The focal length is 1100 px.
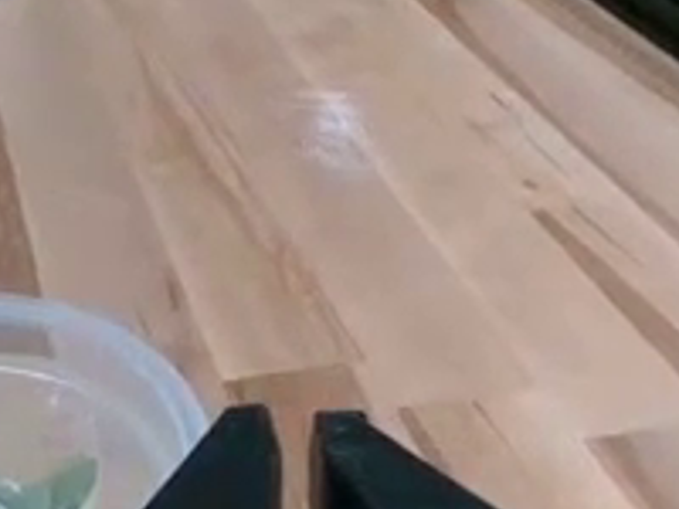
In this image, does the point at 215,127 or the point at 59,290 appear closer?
the point at 59,290

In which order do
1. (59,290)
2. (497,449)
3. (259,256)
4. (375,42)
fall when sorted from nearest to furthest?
(497,449), (59,290), (259,256), (375,42)

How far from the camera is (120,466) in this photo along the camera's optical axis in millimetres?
238

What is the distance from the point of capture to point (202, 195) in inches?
15.69

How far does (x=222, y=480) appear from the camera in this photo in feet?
0.28

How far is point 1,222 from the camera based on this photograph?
37.0 centimetres

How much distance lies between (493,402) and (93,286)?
0.419 ft

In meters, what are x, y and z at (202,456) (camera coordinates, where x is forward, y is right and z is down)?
(0.093, -0.012, 0.017)

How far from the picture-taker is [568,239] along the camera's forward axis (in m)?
0.40

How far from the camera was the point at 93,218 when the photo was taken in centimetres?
37.7

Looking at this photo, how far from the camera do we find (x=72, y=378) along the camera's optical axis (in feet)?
0.79

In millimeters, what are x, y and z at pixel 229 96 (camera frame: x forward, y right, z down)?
(467, -48, -67)

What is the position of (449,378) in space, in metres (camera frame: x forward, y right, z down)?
(0.329, 0.031, 0.036)

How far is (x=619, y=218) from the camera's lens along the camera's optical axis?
0.42m

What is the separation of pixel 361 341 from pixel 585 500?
0.08 meters

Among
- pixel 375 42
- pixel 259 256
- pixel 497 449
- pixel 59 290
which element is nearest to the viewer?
pixel 497 449

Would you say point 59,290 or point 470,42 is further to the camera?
point 470,42

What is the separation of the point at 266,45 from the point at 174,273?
0.19 meters

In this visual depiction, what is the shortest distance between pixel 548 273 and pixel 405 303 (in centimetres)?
5.6

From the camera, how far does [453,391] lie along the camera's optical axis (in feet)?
1.06

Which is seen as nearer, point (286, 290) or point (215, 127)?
point (286, 290)

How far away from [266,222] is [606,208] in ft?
0.42
